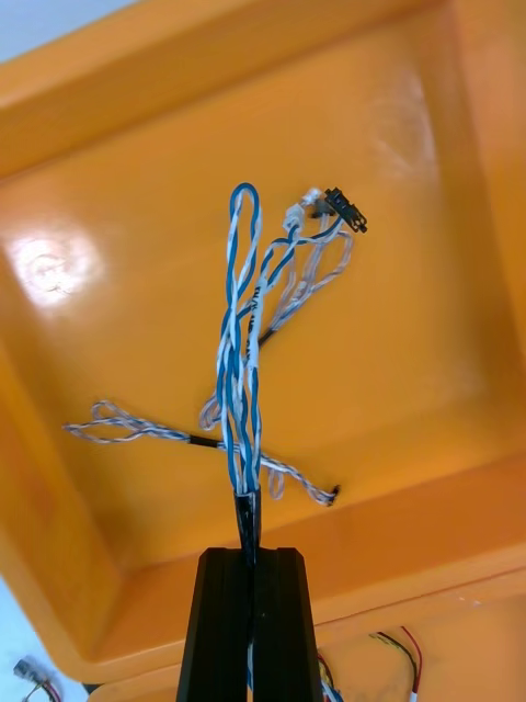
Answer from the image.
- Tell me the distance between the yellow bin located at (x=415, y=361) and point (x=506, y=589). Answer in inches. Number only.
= 5.2
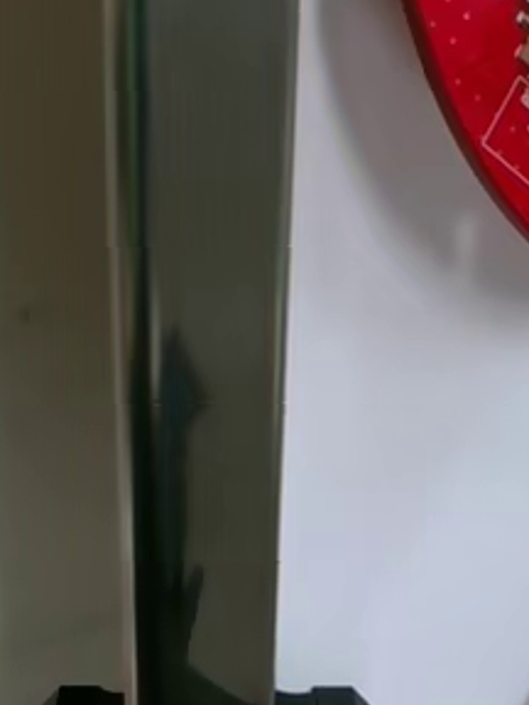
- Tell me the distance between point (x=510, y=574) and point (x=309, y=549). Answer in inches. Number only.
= 1.4
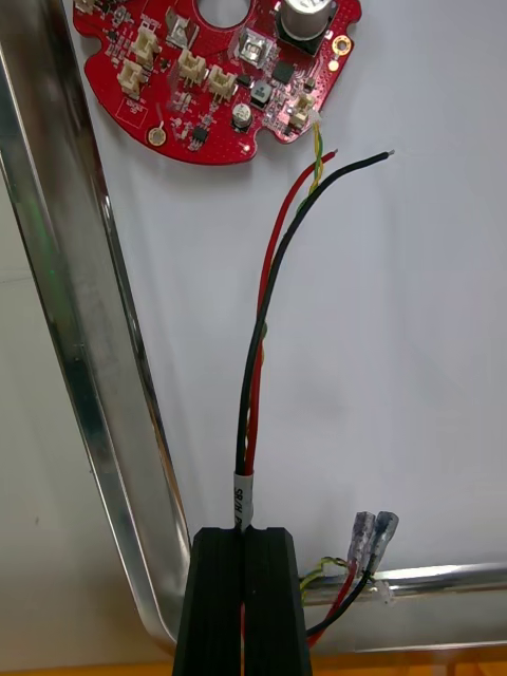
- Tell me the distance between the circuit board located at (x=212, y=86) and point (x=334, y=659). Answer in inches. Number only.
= 9.4
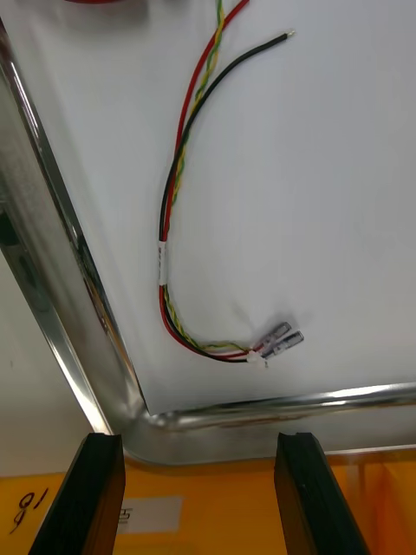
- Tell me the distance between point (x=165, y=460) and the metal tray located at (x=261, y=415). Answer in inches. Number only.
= 2.4
